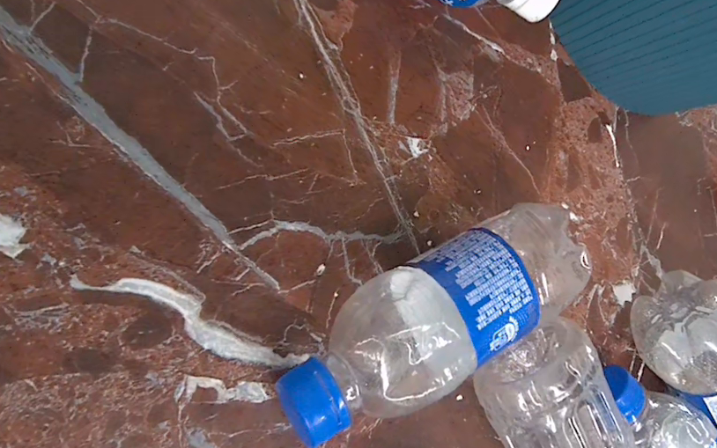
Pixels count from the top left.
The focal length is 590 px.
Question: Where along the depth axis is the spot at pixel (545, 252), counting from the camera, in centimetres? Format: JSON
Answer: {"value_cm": 26.4}

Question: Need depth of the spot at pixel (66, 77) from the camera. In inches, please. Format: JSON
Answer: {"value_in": 9.5}

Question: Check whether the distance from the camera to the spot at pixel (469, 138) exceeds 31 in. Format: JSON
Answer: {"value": false}

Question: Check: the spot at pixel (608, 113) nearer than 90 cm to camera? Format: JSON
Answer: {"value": true}

